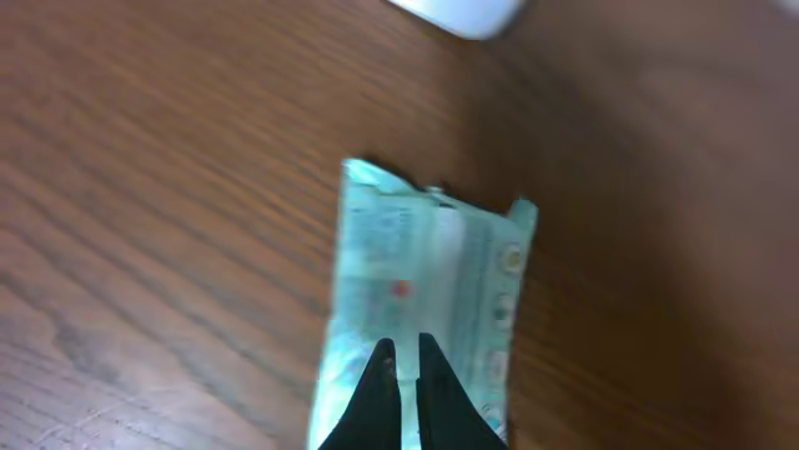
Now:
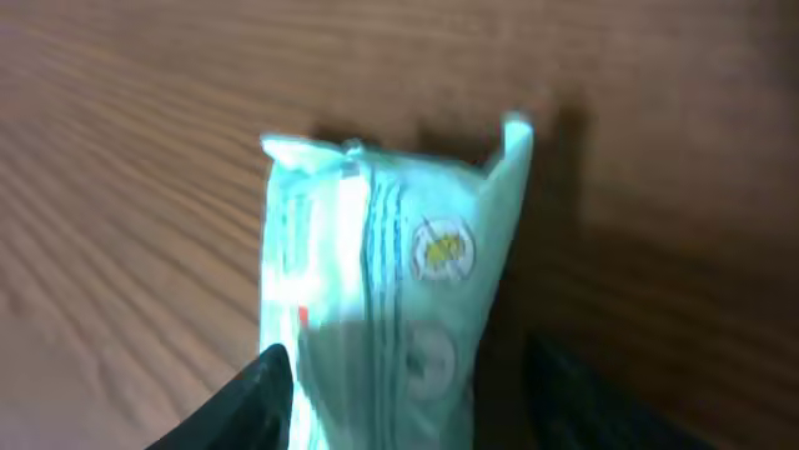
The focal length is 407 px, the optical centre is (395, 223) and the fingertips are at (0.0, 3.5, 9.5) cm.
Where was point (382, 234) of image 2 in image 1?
[474, 245]
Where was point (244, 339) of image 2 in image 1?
[276, 305]
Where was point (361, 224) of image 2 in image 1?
[461, 238]
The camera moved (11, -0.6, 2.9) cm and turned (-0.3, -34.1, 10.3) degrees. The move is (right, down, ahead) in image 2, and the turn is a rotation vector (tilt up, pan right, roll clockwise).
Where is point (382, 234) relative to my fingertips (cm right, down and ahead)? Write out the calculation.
Same point in image 1: (474, 245)
Lens distortion: small
Without the rotation = (474, 245) rotated by (0.3, 34.1, -10.3) degrees = (806, 203)
Parallax in x = 806 - 382 = 424 px
Pixels from centre = 806 - 395 = 411 px
Depth = (focal length × move right - pixels from centre × move ahead) / parallax = (407 × 11 - 411 × 2.9) / 424 = (4477 - 1191.9) / 424 = 3285.1 / 424 = 7.7 cm
Right of the camera = (x - centre x) × depth / focal length = (382 - 395) × 7.7 / 407 = -0.2 cm
Down from the camera = (y - centre y) × depth / focal length = (234 - 223) × 7.7 / 407 = 0.2 cm
From the fingertips = (right, down, depth) - fingertips = (-0.2, 0.2, 7.7) - (0.0, 3.5, 9.5) = (-0.2, -3.3, -1.8) cm
Would the fingertips close on that exact spot? no
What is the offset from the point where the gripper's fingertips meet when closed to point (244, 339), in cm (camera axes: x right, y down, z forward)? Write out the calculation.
Same point in image 1: (276, 305)
Lens distortion: small
Without the rotation = (276, 305) rotated by (0.3, 34.1, -10.3) degrees = (542, 302)
Parallax in x = 542 - 244 = 298 px
Pixels from centre = 542 - 395 = 147 px
Depth = (focal length × move right - pixels from centre × move ahead) / parallax = (407 × 11 - 147 × 2.9) / 298 = (4477 - 426.3) / 298 = 4050.7 / 298 = 13.6 cm
Right of the camera = (x - centre x) × depth / focal length = (244 - 395) × 13.6 / 407 = -5.0 cm
Down from the camera = (y - centre y) × depth / focal length = (339 - 223) × 13.6 / 407 = 3.9 cm
From the fingertips = (right, down, depth) - fingertips = (-5.0, 3.9, 13.6) - (0.0, 3.5, 9.5) = (-5.0, 0.4, 4.1) cm
Would the fingertips close on that exact spot? no
